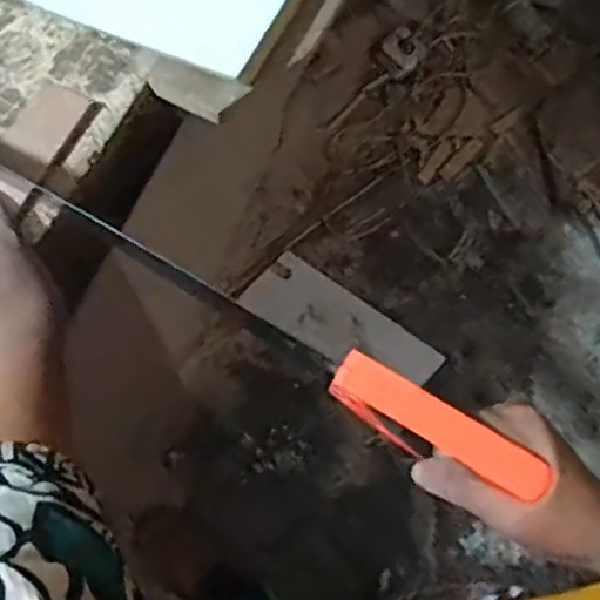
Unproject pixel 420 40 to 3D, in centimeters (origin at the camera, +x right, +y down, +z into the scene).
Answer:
(25.3, -55.2, 153.0)

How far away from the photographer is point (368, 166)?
144.8 cm

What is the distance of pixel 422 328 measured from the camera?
1393 mm

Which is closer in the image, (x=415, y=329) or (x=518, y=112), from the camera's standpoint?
(x=415, y=329)

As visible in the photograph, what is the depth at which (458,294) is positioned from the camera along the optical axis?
1.408 metres

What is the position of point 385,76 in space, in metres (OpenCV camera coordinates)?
(0.174, -0.463, 1.488)

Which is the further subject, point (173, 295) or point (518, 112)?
point (518, 112)

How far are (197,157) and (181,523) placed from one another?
661 mm

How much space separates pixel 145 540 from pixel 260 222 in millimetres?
614

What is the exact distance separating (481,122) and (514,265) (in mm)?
317

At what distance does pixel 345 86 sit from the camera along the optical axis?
1.442 m

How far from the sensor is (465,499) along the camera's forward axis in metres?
0.405

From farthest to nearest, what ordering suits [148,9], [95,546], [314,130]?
[314,130] > [148,9] > [95,546]

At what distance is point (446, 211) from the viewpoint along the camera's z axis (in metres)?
1.462

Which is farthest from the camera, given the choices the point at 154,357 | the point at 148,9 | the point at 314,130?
the point at 314,130

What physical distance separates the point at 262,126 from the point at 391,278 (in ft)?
1.279

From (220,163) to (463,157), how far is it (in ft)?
1.667

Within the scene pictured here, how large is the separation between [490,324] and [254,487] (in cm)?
53.7

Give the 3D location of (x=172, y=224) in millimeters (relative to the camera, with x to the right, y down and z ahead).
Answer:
(-239, -140, 1306)

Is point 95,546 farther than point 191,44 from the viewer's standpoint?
No

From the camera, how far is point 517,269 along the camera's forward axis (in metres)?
1.441

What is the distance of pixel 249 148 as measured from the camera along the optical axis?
1.380m

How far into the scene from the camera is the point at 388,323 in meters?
1.375
